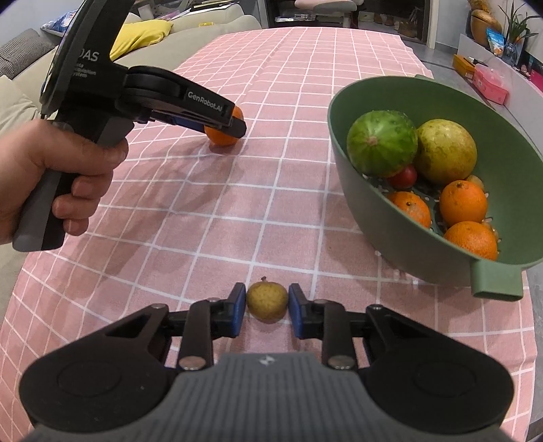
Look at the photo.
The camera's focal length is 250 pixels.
Q1. What depth would a depth sensor at the camera report for the green melon-like fruit at pixel (x=381, y=142) in centimetres? A rough figure will do. Don't use digits.
A1. nine centimetres

Q2. How far off is pixel (x=341, y=36) from whoever took this picture in centimetres? A rough figure will do. Don't use digits.
A2. fifty-four centimetres

Q3. What is the distance between pixel (x=326, y=182) and the green bowl at pixel (x=400, y=234), measured point to point in centimetres? A rough figure will do. Don't use digits.
A3. twelve centimetres

Q4. Check which of the yellow-green fruit at pixel (x=444, y=151) and the green bowl at pixel (x=400, y=234) is farther from the camera.
A4. the yellow-green fruit

Q5. Distance of the small yellow-brown round fruit at pixel (x=267, y=302) from camera < 20 centimetres? Write 1 for yes and 0 for no.
A5. 1

Q6. Which is farther away in this picture, the yellow cushion at pixel (x=142, y=34) or pixel (x=351, y=73)?
A6. the yellow cushion at pixel (x=142, y=34)

Q7. Order pixel (x=241, y=344) and pixel (x=172, y=158) by distance to the camera: which is closest?
A7. pixel (x=241, y=344)

Q8. Which of pixel (x=227, y=169) and pixel (x=437, y=398) is at the front, depth-wise?
A8. pixel (x=437, y=398)

